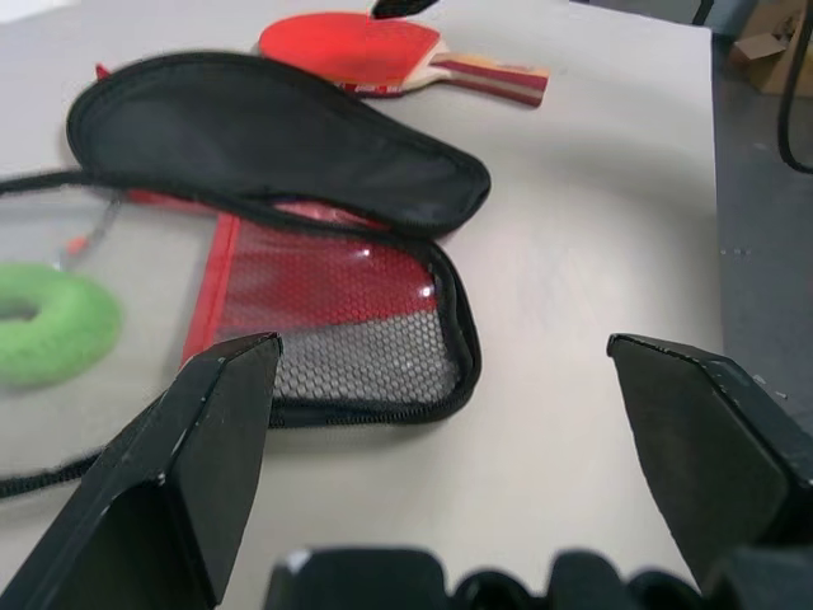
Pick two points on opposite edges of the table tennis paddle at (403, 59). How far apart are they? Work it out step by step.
True span ≈ 25.6 cm
Endpoints: (261, 37), (547, 83)
Span in the image = √((547 - 261)² + (83 - 37)²) = 290 px
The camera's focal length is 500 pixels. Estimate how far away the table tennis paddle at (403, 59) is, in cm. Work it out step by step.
Distance = focal length · true span / span in the image = 500 · 25.6 / 290 = 44.1 cm
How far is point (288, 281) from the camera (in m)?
0.245
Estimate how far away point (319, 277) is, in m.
0.251
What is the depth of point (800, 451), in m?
0.060
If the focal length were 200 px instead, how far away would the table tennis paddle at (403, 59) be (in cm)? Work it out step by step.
Distance = focal length · true span / span in the image = 200 · 25.6 / 290 = 17.7 cm
